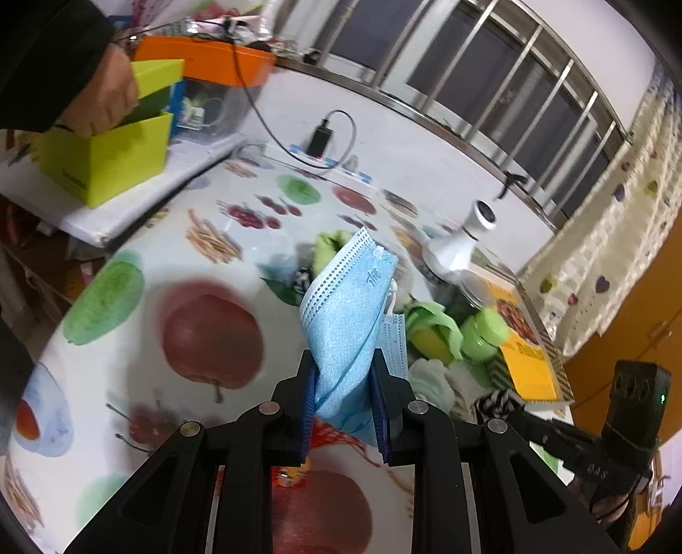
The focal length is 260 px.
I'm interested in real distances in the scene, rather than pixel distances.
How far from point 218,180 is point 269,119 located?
0.332 meters

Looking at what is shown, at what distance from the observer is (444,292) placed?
1.155ft

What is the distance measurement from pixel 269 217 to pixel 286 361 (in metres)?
0.200

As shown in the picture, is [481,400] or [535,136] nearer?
[481,400]

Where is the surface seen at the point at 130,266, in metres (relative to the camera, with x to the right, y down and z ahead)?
(-0.180, -0.020, 0.173)

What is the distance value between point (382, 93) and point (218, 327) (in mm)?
615

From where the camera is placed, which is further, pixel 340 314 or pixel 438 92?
pixel 438 92

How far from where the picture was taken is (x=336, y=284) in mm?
107

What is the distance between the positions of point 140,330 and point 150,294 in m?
0.034

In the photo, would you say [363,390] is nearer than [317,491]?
Yes

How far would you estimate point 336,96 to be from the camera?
0.494 m

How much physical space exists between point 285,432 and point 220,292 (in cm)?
17.4

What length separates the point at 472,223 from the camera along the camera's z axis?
1.101 ft

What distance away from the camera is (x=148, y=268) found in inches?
7.24

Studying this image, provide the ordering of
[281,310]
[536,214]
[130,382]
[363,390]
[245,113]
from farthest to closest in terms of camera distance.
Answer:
[536,214]
[245,113]
[281,310]
[130,382]
[363,390]

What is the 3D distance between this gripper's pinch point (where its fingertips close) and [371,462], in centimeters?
11.1

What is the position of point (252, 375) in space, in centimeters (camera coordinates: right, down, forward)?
(-6.6, 6.4, 18.3)

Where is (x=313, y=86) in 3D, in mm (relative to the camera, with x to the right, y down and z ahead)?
(-61, -474, 478)

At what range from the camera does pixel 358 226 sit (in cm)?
41.6

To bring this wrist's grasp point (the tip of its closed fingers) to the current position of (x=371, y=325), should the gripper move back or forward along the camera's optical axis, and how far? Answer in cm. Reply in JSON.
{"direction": "back", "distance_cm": 2.3}

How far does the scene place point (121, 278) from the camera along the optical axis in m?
0.162

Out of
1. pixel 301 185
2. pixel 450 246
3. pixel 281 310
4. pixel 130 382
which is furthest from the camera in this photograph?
pixel 301 185

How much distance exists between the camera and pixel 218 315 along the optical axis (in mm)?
200

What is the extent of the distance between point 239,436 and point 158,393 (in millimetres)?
119

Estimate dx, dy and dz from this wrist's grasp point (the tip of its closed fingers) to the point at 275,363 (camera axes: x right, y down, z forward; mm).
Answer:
(-51, 24, 69)

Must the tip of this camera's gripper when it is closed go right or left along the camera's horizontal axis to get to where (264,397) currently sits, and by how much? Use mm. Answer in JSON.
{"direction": "left", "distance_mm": 55}

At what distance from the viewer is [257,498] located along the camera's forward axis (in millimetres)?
42
